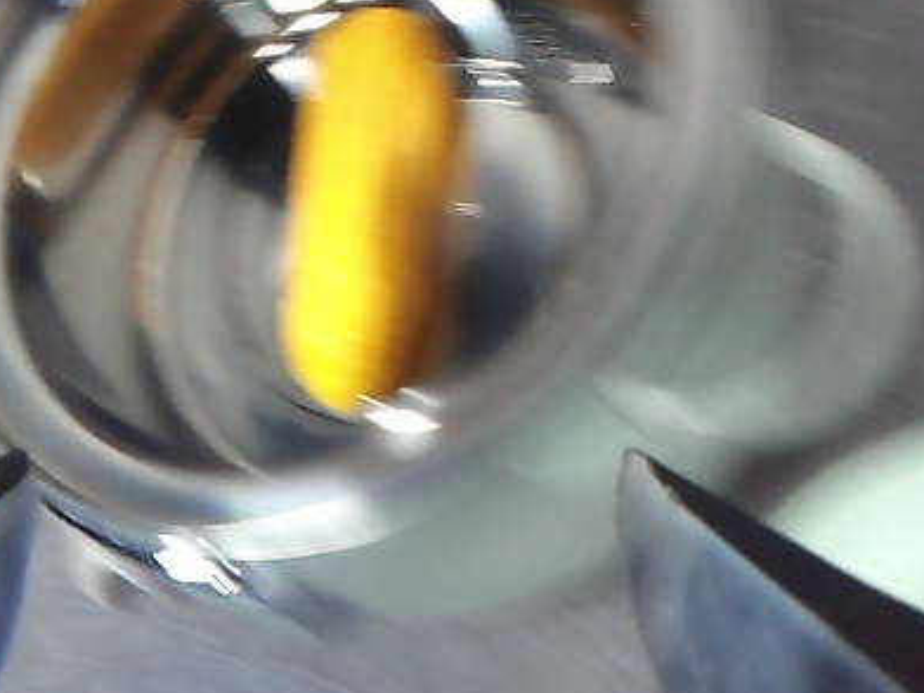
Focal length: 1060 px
> To push the steamer @ (1, 180) off the nearer of the photo's left and right edges, which side of it do I poke, left or right?
right
> Which side of the steamer @ (1, 180), right or left from the camera's view, is nearer to the yellow-orange corn @ (372, 204) for a hand to reach in?
right
